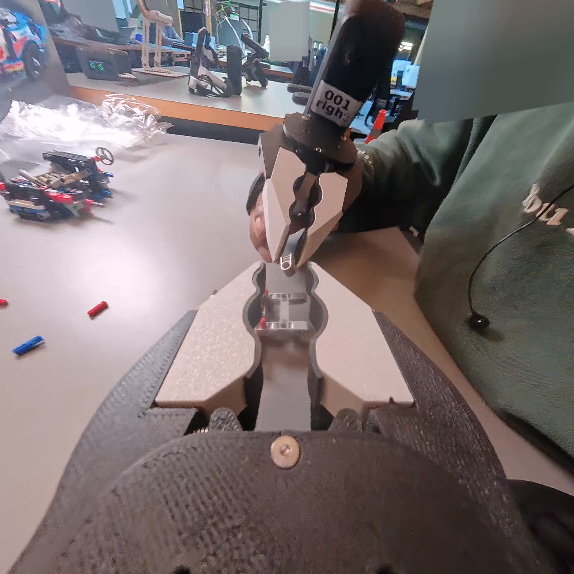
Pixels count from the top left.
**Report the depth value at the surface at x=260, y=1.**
approx. 196.0 centimetres

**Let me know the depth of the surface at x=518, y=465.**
approx. 15.9 centimetres

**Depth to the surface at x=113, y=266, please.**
approx. 24.0 centimetres

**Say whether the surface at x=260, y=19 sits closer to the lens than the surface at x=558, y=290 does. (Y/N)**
N

